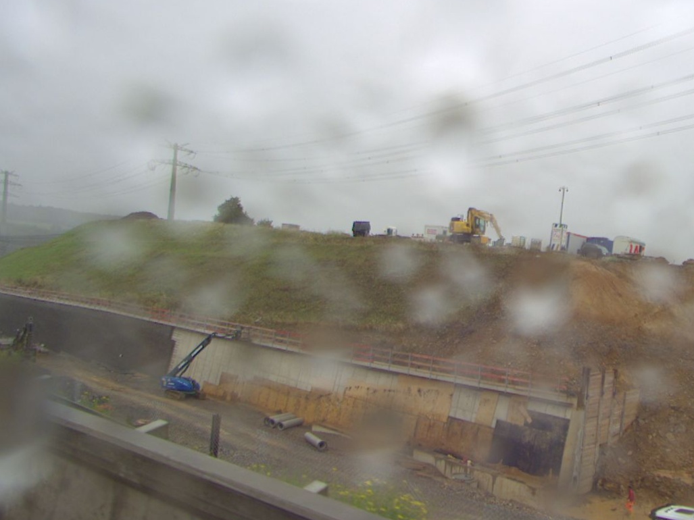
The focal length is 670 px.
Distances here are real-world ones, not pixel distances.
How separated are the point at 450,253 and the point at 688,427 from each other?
92.8 ft

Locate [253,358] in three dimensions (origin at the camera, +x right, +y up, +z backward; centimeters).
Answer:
(-783, -823, -5940)

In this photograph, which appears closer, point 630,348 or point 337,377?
point 630,348

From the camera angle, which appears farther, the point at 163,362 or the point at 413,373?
the point at 163,362

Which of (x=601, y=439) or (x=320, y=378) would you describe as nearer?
(x=601, y=439)

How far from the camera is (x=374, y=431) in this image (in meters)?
47.0

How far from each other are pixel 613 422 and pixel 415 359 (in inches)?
598

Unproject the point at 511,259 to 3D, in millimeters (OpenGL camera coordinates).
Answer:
(14633, 124, -58249)

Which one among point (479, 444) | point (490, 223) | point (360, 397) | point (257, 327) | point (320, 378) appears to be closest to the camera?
point (479, 444)

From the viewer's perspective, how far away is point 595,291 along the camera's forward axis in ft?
164

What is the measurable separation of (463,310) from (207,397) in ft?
76.8

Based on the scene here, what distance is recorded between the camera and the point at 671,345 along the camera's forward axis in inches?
1872

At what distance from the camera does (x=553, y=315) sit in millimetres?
47443

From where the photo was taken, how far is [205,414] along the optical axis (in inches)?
2025

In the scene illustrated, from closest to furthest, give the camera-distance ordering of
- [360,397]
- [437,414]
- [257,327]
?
[437,414] < [360,397] < [257,327]

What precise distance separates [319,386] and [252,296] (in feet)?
74.4

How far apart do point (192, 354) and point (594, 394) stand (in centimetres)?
3531

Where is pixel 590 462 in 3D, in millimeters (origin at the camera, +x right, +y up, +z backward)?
(14978, -12009, -38754)

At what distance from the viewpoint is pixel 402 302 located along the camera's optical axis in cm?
5839

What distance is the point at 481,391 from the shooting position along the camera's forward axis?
41.3m

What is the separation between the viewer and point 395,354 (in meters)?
51.0

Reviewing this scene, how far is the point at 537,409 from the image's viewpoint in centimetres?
3811

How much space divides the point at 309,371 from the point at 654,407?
26.5 m
